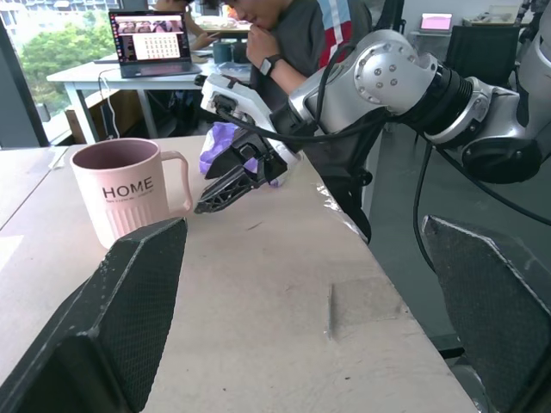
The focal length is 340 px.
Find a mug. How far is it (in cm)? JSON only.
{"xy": [129, 194], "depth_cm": 31.8}
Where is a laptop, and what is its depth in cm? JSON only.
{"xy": [155, 39], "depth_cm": 111.6}
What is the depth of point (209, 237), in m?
0.36
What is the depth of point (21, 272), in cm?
31.7
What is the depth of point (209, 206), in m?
0.35
